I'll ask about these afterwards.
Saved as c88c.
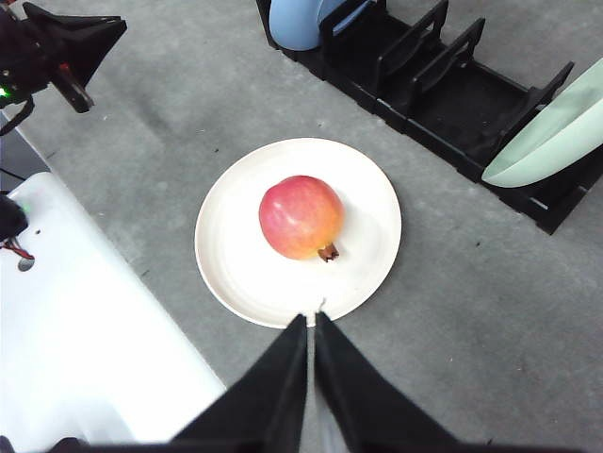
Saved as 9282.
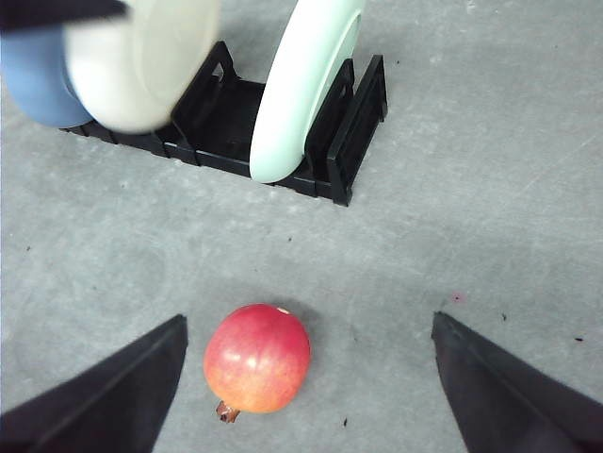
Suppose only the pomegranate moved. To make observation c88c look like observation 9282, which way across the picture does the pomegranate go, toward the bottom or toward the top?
Toward the bottom
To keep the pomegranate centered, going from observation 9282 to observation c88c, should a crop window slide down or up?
Up
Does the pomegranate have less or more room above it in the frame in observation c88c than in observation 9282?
Less
